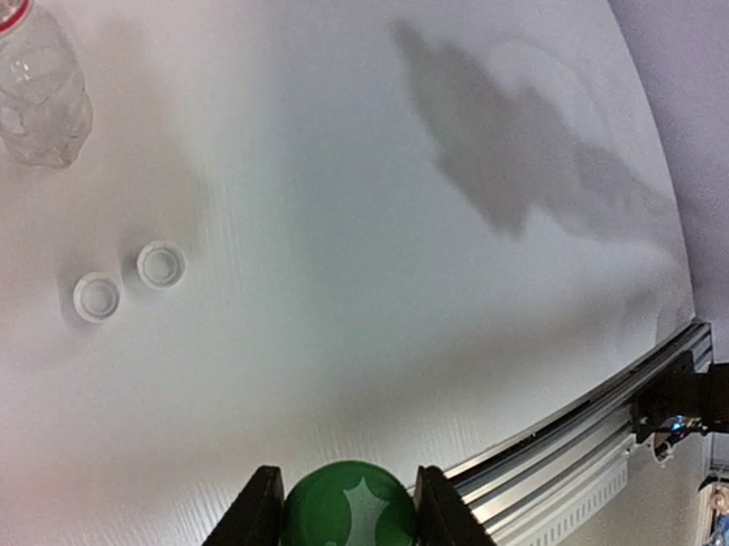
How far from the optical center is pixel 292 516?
0.082 meters

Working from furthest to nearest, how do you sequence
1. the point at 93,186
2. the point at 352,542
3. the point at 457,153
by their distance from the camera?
1. the point at 457,153
2. the point at 93,186
3. the point at 352,542

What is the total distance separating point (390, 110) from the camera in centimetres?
35.8

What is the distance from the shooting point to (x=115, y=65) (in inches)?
10.23

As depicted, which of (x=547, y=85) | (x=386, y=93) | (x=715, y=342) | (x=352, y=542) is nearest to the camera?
(x=352, y=542)

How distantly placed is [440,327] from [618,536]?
431mm

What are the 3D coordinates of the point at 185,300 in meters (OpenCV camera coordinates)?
(-0.115, 0.018, 0.270)

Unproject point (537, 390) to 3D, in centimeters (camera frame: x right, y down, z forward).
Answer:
(16.9, 11.5, 40.0)

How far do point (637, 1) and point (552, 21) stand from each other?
0.969ft

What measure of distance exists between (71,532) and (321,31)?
1.405 ft

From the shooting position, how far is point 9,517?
196mm

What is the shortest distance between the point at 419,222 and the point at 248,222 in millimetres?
139

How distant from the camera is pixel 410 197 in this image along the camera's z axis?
356 mm

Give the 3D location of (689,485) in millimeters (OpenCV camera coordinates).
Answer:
(559, 368, 563)

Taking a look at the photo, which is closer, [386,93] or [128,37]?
[128,37]

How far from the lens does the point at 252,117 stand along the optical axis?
0.303 metres

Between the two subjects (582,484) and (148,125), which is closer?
(148,125)

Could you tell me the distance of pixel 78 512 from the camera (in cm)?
22.0

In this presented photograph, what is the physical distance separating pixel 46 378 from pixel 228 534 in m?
0.238

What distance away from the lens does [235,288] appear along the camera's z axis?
11.26 inches

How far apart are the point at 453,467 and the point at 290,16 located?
0.405 meters

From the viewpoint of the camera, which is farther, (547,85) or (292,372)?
(547,85)

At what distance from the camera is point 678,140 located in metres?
0.603
